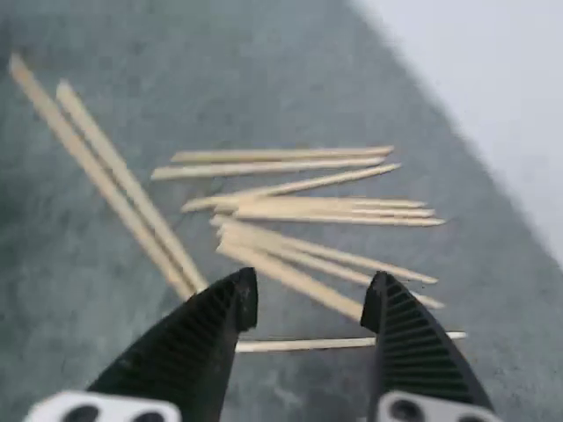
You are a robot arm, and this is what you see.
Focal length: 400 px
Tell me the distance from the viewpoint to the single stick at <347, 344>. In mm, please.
288 millimetres
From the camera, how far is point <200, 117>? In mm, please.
303 millimetres
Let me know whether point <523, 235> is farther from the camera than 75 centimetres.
No
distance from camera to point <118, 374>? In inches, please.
3.2 inches
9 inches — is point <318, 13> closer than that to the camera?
No
